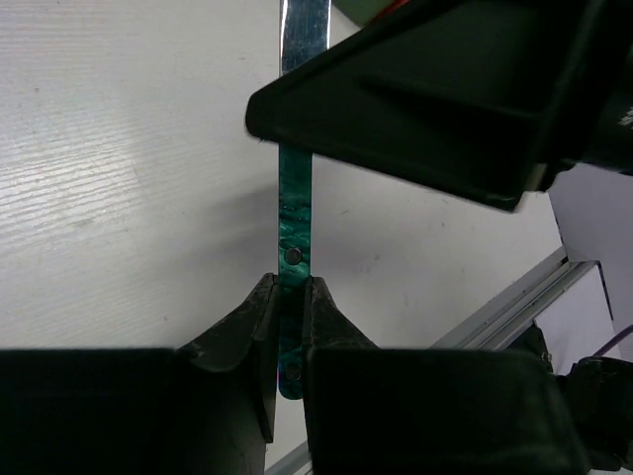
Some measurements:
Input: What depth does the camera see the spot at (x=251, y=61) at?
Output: Roughly 30.6 cm from the viewpoint.
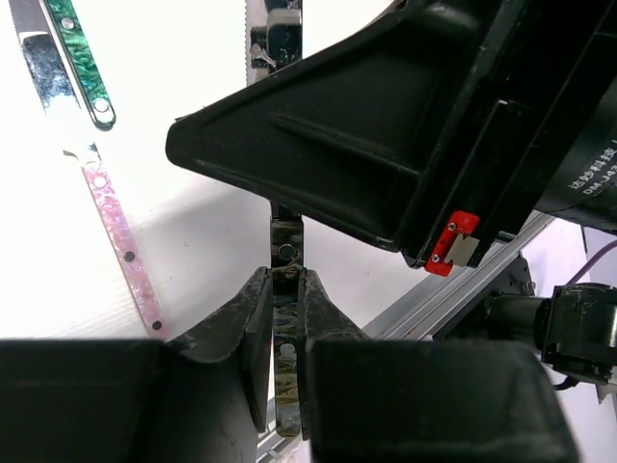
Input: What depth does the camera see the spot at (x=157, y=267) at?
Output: Roughly 23.8 cm from the viewpoint.
